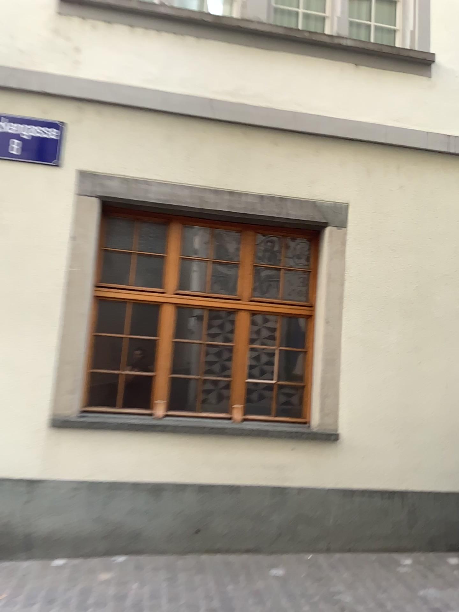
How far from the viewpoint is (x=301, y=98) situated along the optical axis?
4816 mm

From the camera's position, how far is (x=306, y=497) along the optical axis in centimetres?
439

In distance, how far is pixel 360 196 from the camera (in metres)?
4.82

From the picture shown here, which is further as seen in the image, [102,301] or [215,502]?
[102,301]

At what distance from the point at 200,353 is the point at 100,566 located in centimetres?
185

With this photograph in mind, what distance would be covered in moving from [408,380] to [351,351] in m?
0.60

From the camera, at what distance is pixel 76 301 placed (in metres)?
4.31

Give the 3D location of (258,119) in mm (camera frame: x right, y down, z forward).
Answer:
(250, -1665, 4629)

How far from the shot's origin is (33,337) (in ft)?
13.7

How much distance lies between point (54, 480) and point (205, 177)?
2826 mm

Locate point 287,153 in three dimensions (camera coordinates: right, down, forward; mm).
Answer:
(519, -1392, 4727)

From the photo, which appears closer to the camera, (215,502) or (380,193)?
(215,502)

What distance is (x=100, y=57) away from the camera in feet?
14.8

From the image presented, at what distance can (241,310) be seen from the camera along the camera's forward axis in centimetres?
474

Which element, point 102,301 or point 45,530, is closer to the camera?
point 45,530

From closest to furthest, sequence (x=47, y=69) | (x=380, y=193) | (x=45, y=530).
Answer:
1. (x=45, y=530)
2. (x=47, y=69)
3. (x=380, y=193)

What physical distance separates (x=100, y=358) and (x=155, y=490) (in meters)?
1.21

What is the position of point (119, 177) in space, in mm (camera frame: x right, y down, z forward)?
(-952, -1093, 4406)

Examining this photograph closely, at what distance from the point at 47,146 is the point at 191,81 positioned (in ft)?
4.53

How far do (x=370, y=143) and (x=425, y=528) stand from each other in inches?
139

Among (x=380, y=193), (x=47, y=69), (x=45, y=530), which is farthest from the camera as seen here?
(x=380, y=193)

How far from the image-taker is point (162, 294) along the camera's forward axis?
15.2 feet

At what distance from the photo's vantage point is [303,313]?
484 centimetres
